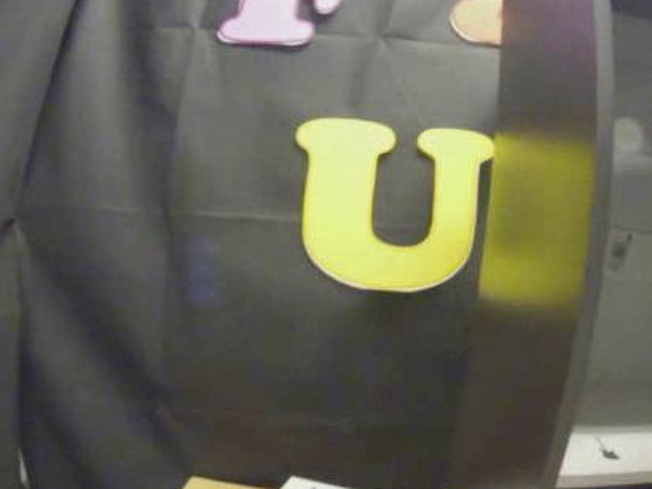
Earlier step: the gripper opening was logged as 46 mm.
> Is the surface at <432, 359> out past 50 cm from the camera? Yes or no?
yes
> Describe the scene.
A dark, creased sheet hangs as a backdrop with colourful cut-out letters on it. A yellow letter U is in the middle, with parts of a pink and an orange shape at the top edge. A shiny strip on the right reflects the yellow, and a pale area lies beyond it.
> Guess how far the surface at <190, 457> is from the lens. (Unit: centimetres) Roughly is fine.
82 cm
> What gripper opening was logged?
46 mm
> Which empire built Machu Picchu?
The Inca Empire
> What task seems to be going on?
It isn't clear, but the camera may be viewing or handling letters on a dark sheet.
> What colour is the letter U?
Bright yellow
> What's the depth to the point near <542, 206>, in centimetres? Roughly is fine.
45 cm
